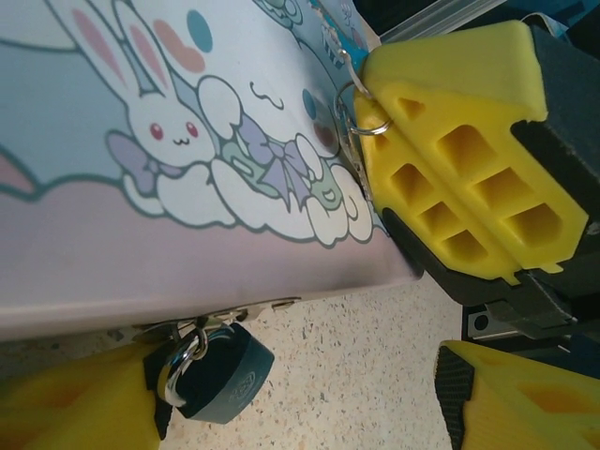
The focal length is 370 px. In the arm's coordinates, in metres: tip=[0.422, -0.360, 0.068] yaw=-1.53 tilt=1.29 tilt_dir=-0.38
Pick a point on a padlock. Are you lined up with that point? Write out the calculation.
Padlock: pixel (220, 370)
Where the gripper would land if lowered vertically: (267, 364)
Gap right in the picture ≈ -0.015 m
Gap up in the picture ≈ -0.004 m
Picture right, in the arm's axes = (cos(yaw), sin(yaw)) = (cos(-1.53), sin(-1.53)) = (0.041, -0.999)
Picture up, in the arm's axes = (-sin(yaw), cos(yaw)) = (0.999, 0.041)
Move = gap right · picture right + gap up · picture up = -0.015 · (0.041, -0.999) + (-0.004) · (0.999, 0.041) = (-0.005, 0.015) m
Goal = tip + move = (0.422, -0.360) + (-0.005, 0.015) = (0.417, -0.345) m
Distance to move = √((-0.005)² + 0.015²) = 0.016 m
Lined up (within 0.02 m)? 0.016 < 0.02, so yes
